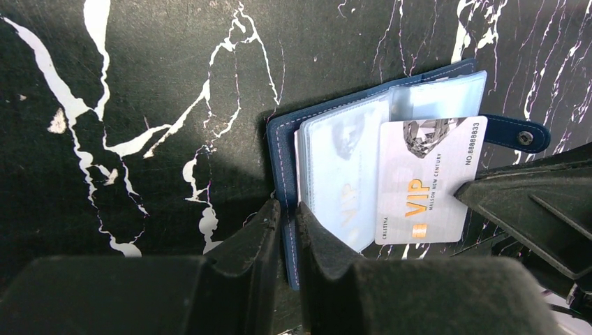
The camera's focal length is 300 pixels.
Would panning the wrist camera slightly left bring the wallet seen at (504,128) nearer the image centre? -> No
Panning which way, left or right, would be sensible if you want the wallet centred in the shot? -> Right
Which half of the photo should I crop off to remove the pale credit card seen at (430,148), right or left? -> Right
